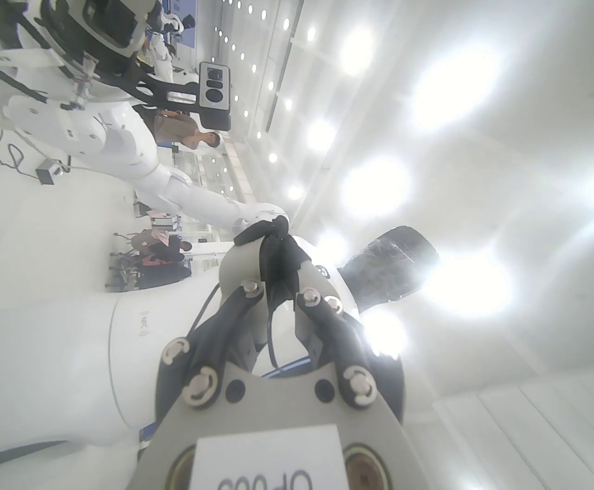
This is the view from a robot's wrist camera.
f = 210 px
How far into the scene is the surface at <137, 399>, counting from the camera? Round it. Close to 0.3 metres.
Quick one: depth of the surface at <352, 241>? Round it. It's 4.0 metres away.
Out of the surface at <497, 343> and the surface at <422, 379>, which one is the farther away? The surface at <422, 379> sits farther back.
